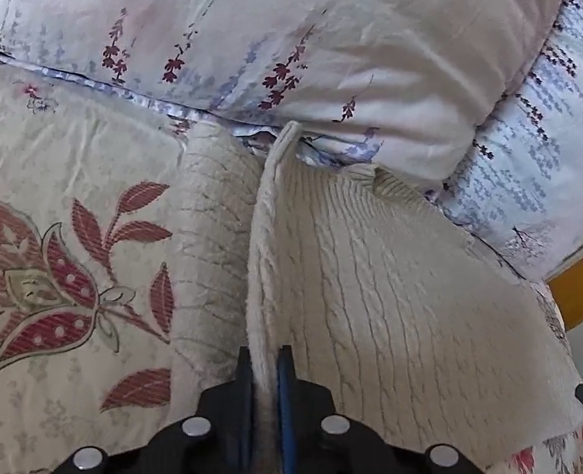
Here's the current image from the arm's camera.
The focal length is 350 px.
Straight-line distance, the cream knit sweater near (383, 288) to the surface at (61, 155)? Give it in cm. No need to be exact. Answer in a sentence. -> That's roughly 21cm.
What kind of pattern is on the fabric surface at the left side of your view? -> Dark red flowers and leaves
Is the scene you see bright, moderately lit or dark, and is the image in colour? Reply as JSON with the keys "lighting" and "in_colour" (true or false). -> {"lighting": "moderately lit", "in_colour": true}
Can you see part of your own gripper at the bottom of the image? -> Yes, its dark parts are visible.
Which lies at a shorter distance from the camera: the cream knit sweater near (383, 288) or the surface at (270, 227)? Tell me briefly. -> the surface at (270, 227)
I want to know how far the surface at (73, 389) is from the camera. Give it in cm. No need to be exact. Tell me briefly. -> Close to 10cm.
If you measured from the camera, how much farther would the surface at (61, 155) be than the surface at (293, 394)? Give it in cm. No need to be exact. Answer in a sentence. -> My estimate is 7cm.
